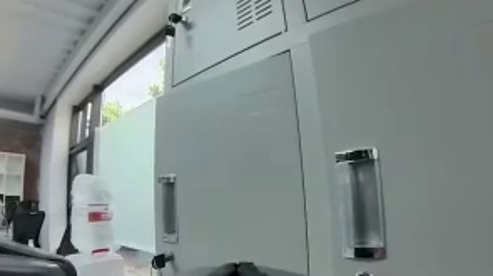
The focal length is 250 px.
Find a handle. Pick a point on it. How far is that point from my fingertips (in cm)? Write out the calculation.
Where the fingertips would meet: pixel (225, 259), depth ≈ 10.7 cm
Handle: pixel (356, 203), depth ≈ 23.8 cm
Ahead = object depth - fingertip depth = 23.8 - 10.7 = 13.1 cm
Right of the fingertips ≈ 12.4 cm
Down from the fingertips ≈ 1.0 cm
Straight-line distance = √(ahead² + right² + down²) = √(13.1² + 12.4² + 1.0²) = 18.1 cm
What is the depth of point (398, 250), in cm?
20.5
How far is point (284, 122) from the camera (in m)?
0.306
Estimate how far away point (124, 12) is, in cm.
187.2
